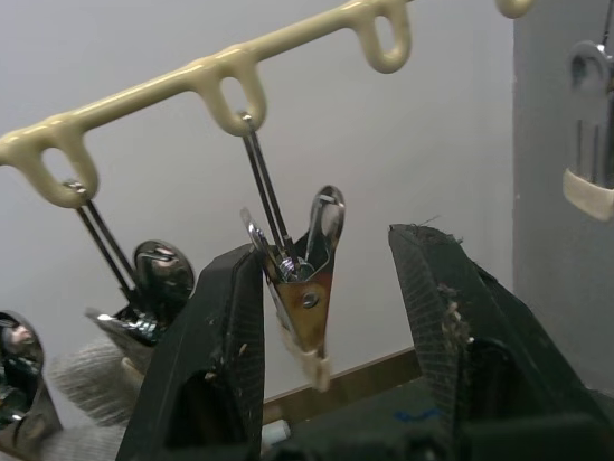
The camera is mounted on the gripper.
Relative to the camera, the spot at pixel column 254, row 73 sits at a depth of 14.7 cm.
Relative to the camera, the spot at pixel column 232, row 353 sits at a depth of 7.0 cm.
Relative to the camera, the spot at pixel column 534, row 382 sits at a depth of 6.4 cm.
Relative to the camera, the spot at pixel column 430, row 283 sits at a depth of 7.9 cm.
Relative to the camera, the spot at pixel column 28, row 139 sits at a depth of 12.8 cm.
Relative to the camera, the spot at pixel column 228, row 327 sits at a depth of 7.3 cm.
